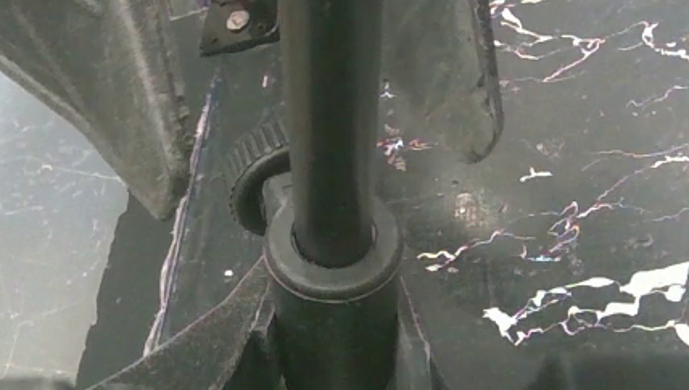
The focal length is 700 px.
Give me the range from the camera to the point at column 197, row 257.
(A) 52 inches (B) 91 inches (C) 17 inches (D) 30 inches
C
Find the depth of the point at column 200, row 178.
(A) 78 inches (B) 48 inches (C) 30 inches (D) 19 inches
D
i need the depth for the point at column 335, row 195
(A) 8 inches (B) 4 inches
B
Distance from the point at column 200, row 178 to the point at column 335, row 195?
(A) 15 inches (B) 31 inches
A
Any idea how far the point at column 41, row 300 is from the point at column 60, row 91?
(A) 22 inches (B) 31 inches (C) 15 inches
C
Estimate the true distance between the point at column 187, row 269 and the point at column 662, row 108.
(A) 20 inches (B) 11 inches
B
